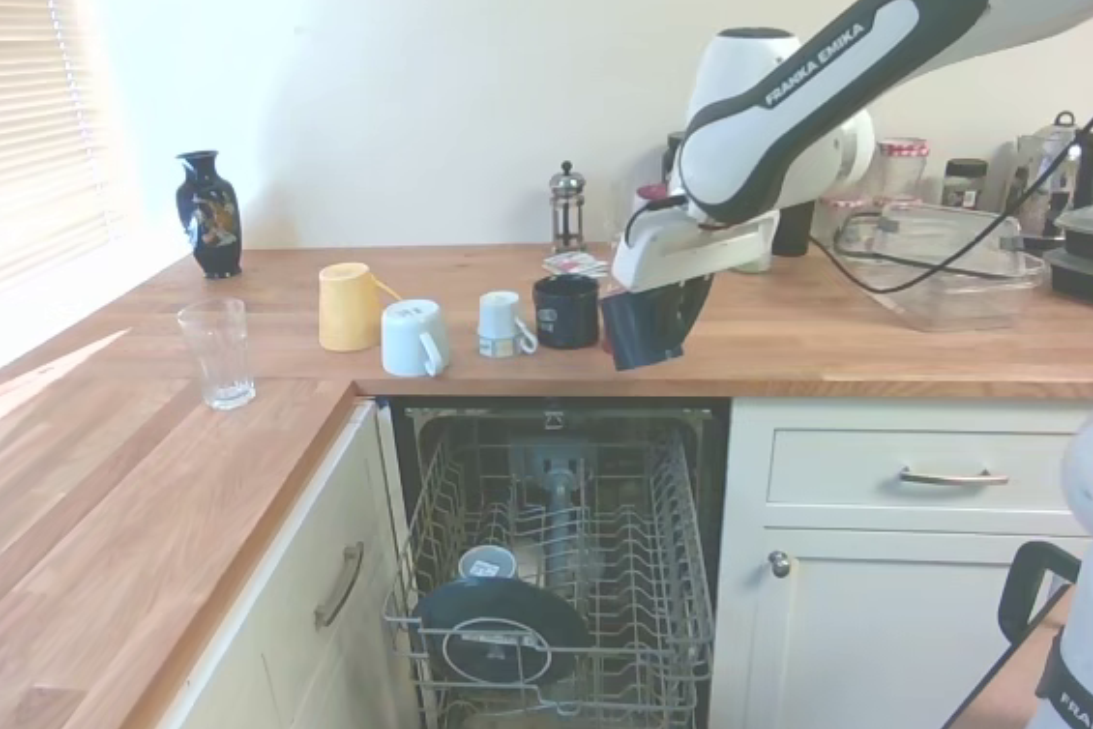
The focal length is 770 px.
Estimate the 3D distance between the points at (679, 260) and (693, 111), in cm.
15.1
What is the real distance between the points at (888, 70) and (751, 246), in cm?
34.4
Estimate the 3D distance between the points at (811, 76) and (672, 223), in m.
0.23
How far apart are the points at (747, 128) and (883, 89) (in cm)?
9.7
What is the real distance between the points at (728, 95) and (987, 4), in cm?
24.0
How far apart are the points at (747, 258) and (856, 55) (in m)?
0.35
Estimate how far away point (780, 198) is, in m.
0.63
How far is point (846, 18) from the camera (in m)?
0.53
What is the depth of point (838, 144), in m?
0.64
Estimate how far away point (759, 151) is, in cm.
59.4
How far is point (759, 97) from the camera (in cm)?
58.6
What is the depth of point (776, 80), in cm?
57.4
